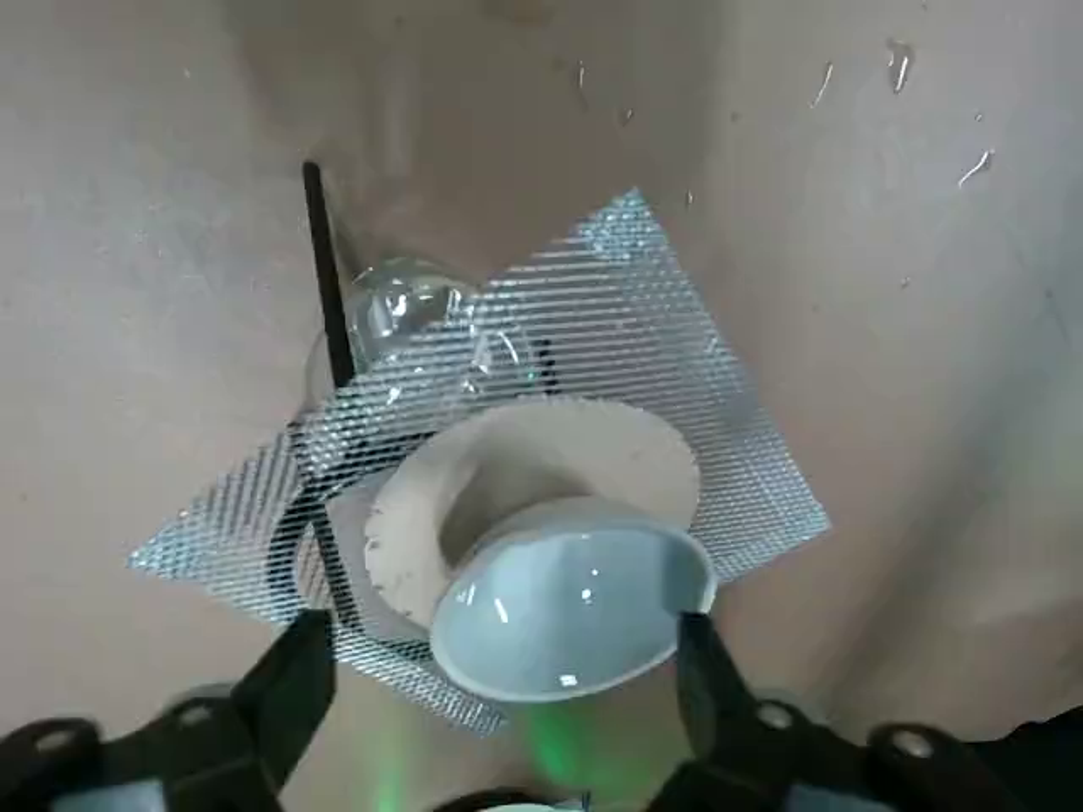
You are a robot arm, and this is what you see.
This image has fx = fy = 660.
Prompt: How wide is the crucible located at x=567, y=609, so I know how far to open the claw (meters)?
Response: around 0.062 m

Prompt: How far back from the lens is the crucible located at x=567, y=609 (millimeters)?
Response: around 147 mm

